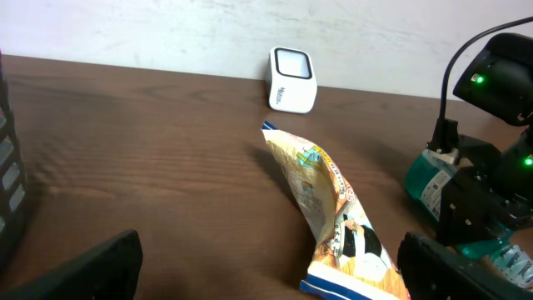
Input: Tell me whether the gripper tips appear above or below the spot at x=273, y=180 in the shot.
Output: below
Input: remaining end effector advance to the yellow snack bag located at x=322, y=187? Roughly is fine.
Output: 15 cm
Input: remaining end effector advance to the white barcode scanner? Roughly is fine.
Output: 43 cm
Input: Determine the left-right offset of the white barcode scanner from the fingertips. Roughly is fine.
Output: 4 cm to the right
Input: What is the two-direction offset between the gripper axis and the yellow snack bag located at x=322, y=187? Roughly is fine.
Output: 5 cm to the right, 8 cm down
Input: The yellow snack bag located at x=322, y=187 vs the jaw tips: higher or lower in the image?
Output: higher
